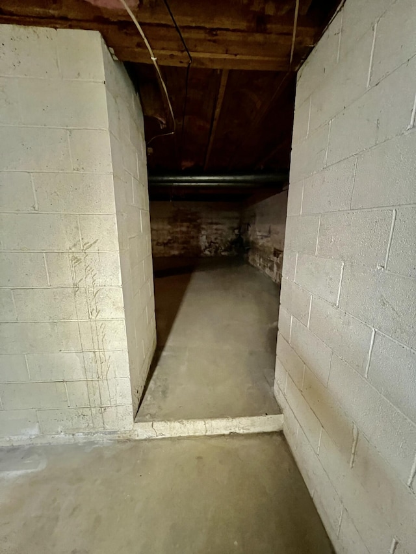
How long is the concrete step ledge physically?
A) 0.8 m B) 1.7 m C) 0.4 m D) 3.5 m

A

